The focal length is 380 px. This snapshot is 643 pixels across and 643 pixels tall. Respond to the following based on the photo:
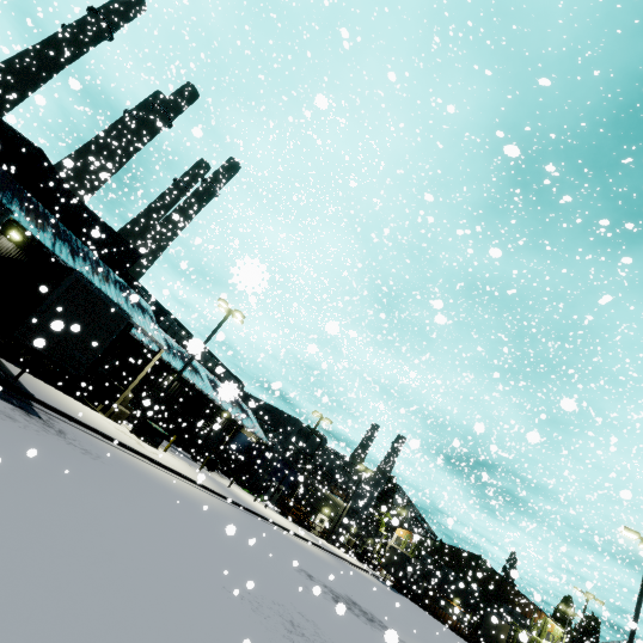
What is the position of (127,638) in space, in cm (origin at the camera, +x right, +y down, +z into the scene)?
(-256, 420, 488)

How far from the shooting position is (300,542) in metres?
29.6

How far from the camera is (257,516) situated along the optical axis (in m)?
26.1

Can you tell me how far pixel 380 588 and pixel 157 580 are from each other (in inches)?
1493

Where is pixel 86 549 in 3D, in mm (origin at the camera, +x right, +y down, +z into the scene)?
(-4051, 3955, 6457)

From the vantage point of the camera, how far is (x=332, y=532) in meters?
45.3

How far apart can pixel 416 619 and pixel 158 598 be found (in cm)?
3370

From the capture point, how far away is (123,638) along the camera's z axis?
4840mm

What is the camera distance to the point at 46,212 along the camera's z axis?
80.2 ft

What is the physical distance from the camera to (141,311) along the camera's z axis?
1101 inches

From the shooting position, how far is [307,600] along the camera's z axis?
13138mm

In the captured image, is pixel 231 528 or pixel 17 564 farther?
pixel 17 564

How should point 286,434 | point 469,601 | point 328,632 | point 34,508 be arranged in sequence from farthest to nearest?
point 469,601
point 286,434
point 328,632
point 34,508

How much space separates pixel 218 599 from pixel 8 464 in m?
5.20

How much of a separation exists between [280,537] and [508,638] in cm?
3177

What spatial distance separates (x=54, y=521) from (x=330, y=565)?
26.0 metres

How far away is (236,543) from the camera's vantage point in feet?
47.2

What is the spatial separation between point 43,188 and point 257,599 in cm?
2680

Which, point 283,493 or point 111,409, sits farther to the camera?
point 283,493

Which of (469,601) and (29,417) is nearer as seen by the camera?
(29,417)

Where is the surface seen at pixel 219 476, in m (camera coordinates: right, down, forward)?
(-9.94, 15.22, 36.68)

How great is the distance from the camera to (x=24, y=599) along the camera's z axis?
4.35m

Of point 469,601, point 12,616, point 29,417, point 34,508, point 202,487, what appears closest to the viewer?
point 12,616
